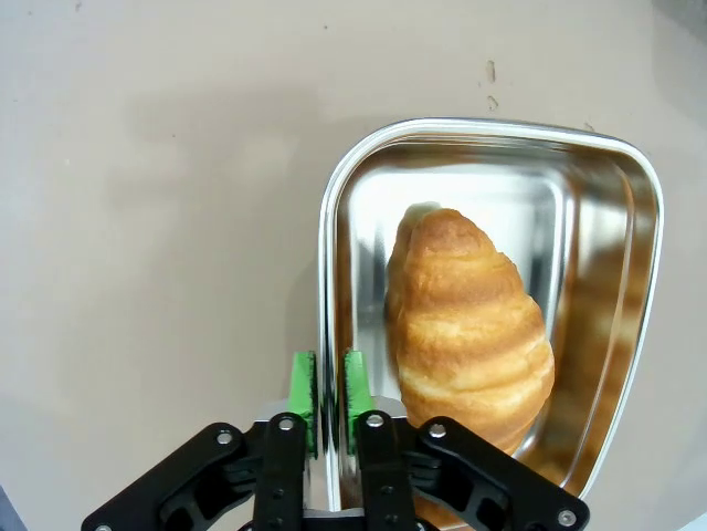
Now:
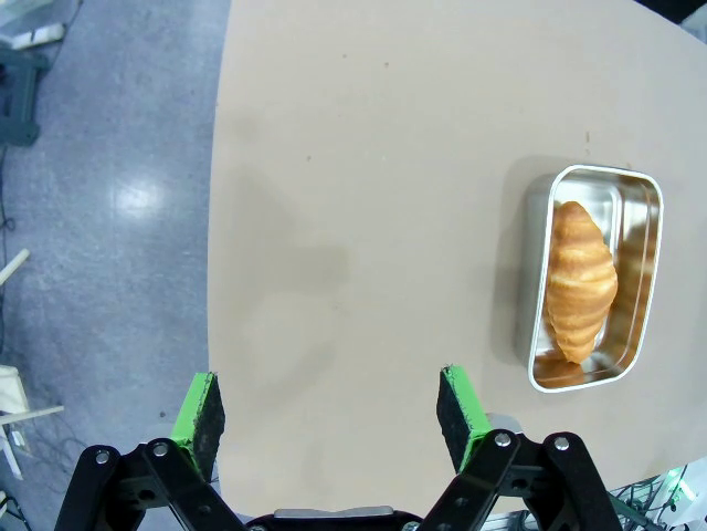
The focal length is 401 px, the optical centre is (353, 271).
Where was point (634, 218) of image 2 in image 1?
[601, 232]
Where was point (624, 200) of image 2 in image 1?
[580, 198]
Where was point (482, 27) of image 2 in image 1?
out of view
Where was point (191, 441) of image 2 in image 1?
on the gripper
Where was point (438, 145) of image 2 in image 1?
[151, 124]
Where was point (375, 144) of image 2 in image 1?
[58, 142]
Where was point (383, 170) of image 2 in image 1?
[71, 185]
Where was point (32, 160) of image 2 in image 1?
out of view
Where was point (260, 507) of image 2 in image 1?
out of view
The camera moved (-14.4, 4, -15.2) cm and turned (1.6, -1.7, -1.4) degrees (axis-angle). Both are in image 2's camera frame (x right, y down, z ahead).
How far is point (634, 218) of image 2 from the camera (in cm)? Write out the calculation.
Match in image 1: (601, 232)
Lens distortion: too large to triangulate
Depth ≈ 30.6 cm
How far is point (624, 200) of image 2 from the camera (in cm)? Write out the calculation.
Match in image 1: (580, 198)
Lens distortion: too large to triangulate
Depth ≈ 31.1 cm
